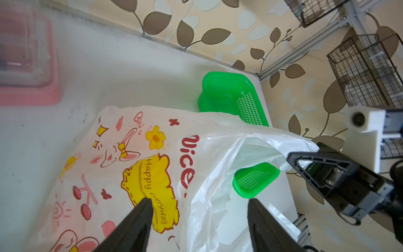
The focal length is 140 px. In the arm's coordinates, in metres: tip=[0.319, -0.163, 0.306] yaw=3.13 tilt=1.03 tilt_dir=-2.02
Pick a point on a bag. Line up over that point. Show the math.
Bag: at (152, 166)
Where the gripper would land: (126, 196)
Gap right in the image ≈ -0.003 m
Gap up in the image ≈ 0.038 m
Image right, in the arm's axes = (cos(yaw), sin(yaw)) = (cos(3.13), sin(3.13)) = (-1.000, 0.012)
Image up, in the arm's axes = (-sin(yaw), cos(yaw)) = (-0.012, -1.000)
Move = gap right · image right + gap up · image up = -0.003 · (-1.000, 0.012) + 0.038 · (-0.012, -1.000) = (0.003, -0.038) m
Goal = tip + move = (0.319, -0.163) + (0.003, -0.038) = (0.322, -0.201) m
Distance to move = √(0.003² + (-0.038)²) = 0.038 m
Lined up before the move (within 0.02 m)? 0.038 ≥ 0.02, so no
